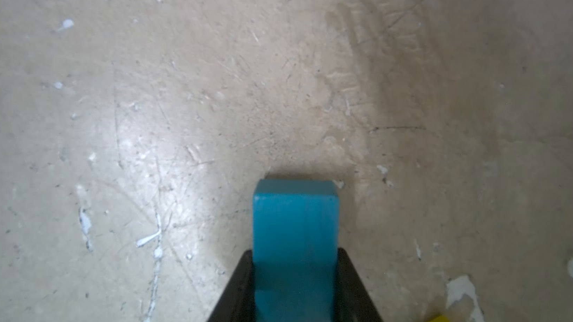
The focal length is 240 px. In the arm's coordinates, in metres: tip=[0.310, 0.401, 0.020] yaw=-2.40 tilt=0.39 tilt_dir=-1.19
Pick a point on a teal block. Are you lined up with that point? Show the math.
Teal block: pixel (295, 247)
Where the gripper would land: (292, 263)
Gap right in the picture ~ -0.001 m
Gap up in the picture ~ 0.013 m
Picture right, in the arm's axes = (cos(yaw), sin(yaw)) = (cos(-2.40), sin(-2.40)) = (-0.737, -0.675)
Picture up, in the arm's axes = (-sin(yaw), cos(yaw)) = (0.675, -0.737)
Move = gap right * picture right + gap up * picture up = -0.001 * (-0.737, -0.675) + 0.013 * (0.675, -0.737) = (0.010, -0.009) m
Goal = tip + move = (0.310, 0.401) + (0.010, -0.009) = (0.320, 0.392) m
Distance to move = sqrt(0.010**2 + (-0.009)**2) = 0.013 m
Lined up (within 0.02 m)? 0.013 < 0.02, so yes
